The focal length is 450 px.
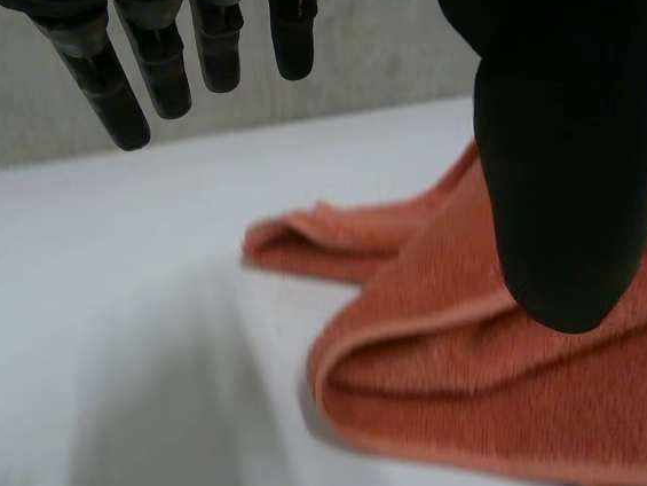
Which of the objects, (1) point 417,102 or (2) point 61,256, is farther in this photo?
(1) point 417,102

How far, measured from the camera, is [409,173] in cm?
51.9

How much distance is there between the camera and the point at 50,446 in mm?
209

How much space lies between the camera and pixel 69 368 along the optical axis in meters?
0.256

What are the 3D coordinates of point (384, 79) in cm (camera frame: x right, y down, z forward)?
(10.6, -28.7, 79.6)

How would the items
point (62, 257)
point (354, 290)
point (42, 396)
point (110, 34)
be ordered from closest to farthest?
point (42, 396)
point (354, 290)
point (62, 257)
point (110, 34)

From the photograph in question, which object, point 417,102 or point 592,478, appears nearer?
point 592,478

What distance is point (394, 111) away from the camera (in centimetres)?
80.2

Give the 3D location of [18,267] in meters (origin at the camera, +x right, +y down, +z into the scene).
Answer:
(-0.253, 0.020, 0.362)

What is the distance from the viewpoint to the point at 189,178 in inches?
21.41

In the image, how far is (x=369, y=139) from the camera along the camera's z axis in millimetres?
653

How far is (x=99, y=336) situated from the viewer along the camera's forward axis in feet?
0.918

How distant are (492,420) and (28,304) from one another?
31.2 centimetres

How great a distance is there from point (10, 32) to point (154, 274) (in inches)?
18.53

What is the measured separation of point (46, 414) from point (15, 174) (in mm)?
512

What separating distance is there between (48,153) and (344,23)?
0.499 meters

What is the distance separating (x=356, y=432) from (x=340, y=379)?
2.5cm

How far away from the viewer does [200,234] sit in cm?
40.3

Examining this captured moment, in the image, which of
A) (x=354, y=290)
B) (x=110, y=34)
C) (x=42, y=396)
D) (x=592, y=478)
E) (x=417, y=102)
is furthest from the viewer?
(x=417, y=102)

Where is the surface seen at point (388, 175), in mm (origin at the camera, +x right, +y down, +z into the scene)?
(74, -76, 515)

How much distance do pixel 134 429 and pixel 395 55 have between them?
73.7 cm

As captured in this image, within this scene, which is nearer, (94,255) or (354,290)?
(354,290)

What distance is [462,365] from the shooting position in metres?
0.209
